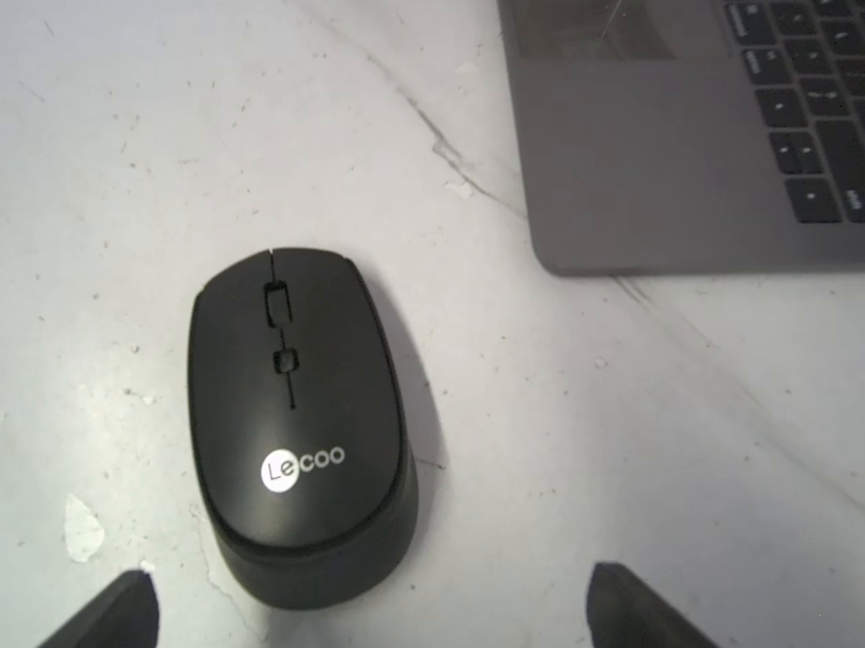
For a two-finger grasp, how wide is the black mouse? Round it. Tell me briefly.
Looks like 6 cm.
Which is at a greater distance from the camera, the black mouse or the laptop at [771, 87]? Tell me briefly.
It's the laptop.
